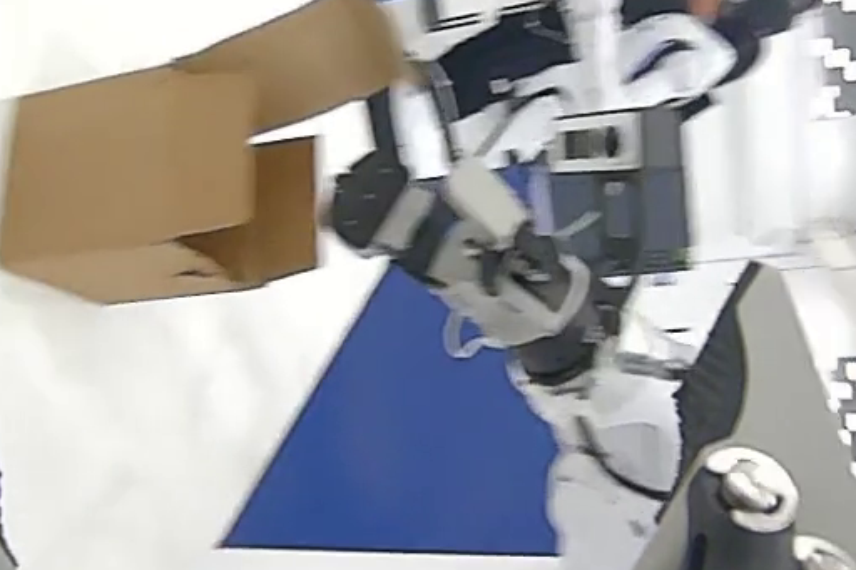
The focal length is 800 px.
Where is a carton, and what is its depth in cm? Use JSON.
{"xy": [134, 191], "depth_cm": 32.4}
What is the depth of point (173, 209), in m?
0.317
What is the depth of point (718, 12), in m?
2.537
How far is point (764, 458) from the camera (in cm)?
8.6
